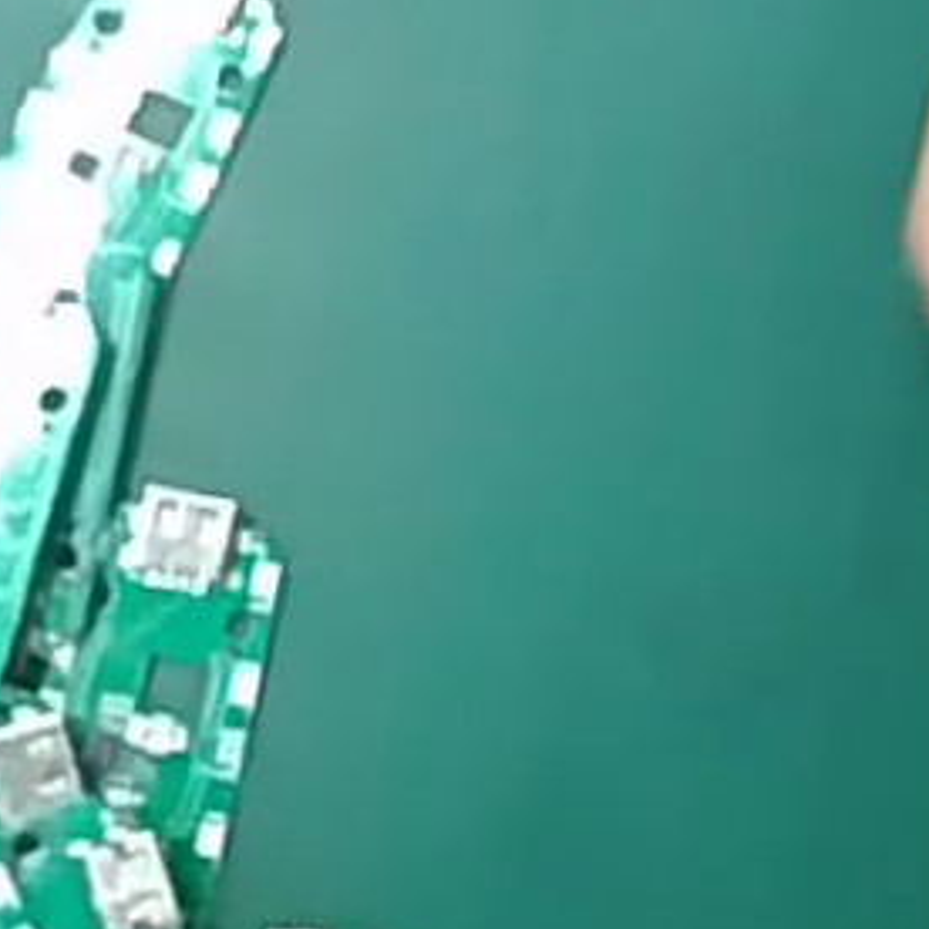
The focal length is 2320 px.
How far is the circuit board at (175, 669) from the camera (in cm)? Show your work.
Edge pixels: (255, 523), (178, 884)
Physical size ~ 5.3 cm
Size in pixels = sqrt((255 - 178)**2 + (884 - 523)**2) = 369 px
Distance from the camera = focal length * physical size / size in pixels = 2320 * 5.3 / 369 = 33.3 cm
